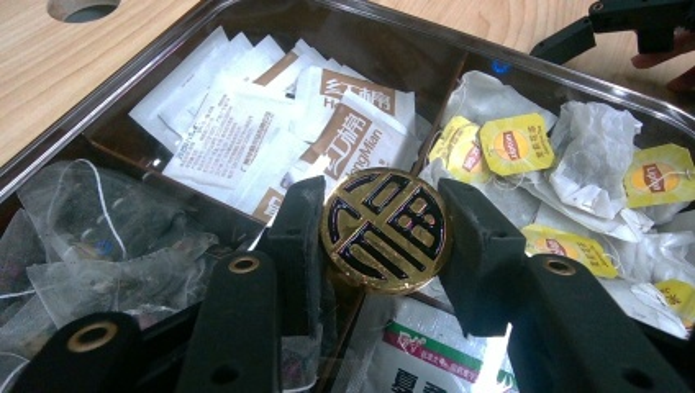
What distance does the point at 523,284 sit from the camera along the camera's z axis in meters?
0.071

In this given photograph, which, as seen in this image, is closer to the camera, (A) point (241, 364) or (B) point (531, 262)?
(A) point (241, 364)

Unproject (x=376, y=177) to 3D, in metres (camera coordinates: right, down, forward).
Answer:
(0.007, -0.005, 0.094)

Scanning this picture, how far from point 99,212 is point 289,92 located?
0.340ft

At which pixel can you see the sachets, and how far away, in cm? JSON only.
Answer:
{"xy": [248, 123], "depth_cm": 17.1}

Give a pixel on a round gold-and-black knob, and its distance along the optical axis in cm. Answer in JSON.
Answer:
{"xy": [386, 230], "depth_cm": 8.7}

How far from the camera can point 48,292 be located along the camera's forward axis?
0.111 m

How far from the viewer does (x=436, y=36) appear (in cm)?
17.7

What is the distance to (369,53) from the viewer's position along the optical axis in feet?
0.668

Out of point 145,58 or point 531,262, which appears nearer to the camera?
point 531,262

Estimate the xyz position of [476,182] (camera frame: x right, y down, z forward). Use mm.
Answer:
(61, -7, 169)

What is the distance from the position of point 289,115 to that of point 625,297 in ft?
0.507

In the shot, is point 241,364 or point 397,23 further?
point 397,23

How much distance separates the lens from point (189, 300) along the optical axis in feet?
0.398

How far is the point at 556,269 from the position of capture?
0.232 feet

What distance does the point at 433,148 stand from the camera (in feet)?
0.562

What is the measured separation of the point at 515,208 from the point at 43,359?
0.538 feet

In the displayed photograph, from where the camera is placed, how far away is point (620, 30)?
21.9 cm

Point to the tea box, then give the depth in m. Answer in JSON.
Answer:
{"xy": [105, 115], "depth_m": 0.143}

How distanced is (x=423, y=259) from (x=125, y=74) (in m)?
0.144
